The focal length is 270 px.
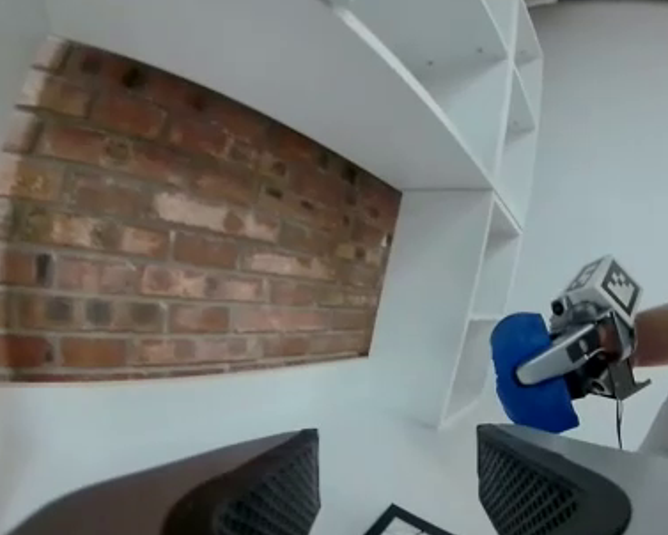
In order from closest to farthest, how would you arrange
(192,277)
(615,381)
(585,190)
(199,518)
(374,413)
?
(199,518), (615,381), (192,277), (374,413), (585,190)

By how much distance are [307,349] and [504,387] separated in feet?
1.547

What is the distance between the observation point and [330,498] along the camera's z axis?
273 millimetres

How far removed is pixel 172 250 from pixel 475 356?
75.7cm

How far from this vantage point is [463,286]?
474 millimetres

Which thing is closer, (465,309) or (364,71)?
(364,71)

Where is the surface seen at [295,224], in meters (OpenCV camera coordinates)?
(-0.080, -0.089, 0.560)

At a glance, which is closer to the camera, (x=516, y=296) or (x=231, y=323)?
(x=231, y=323)

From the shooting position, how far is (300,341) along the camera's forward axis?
1.992 ft

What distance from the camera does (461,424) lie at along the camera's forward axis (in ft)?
1.567

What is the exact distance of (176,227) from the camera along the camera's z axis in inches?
16.64

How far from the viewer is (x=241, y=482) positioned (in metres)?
0.055

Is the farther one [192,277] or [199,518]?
[192,277]

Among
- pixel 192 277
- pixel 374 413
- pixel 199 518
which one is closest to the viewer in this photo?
pixel 199 518

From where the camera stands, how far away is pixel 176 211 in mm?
420

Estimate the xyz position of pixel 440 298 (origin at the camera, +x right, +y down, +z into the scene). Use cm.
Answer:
(21.3, 6.1, 50.7)

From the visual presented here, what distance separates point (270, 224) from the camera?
1.730ft

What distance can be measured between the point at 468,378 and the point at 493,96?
724mm

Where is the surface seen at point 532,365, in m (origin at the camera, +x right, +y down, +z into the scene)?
(0.189, 0.093, 0.200)

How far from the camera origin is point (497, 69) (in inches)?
17.78

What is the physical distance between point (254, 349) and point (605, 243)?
1153mm

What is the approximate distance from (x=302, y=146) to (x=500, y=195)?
1.365ft

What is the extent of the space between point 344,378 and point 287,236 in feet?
1.111
